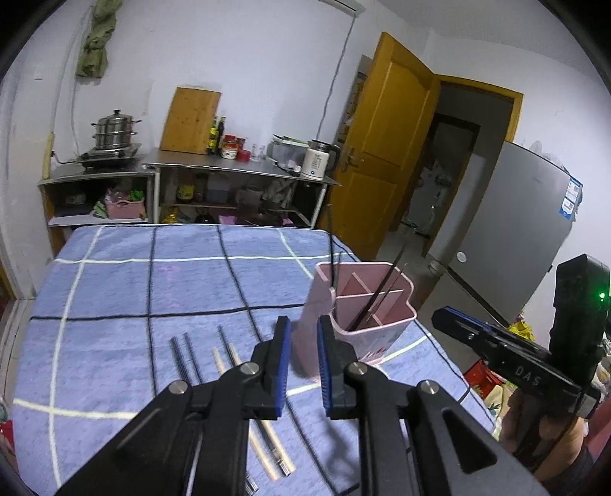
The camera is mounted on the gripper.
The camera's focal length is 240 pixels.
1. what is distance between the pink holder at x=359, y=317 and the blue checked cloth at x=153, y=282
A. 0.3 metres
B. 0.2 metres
A
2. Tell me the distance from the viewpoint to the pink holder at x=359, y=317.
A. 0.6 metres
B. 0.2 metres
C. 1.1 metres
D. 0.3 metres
D
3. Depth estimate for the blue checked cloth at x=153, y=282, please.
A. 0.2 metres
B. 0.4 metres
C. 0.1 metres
B
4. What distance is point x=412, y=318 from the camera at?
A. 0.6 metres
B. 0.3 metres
B
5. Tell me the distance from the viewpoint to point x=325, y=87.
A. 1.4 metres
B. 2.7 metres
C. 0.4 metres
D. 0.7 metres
A
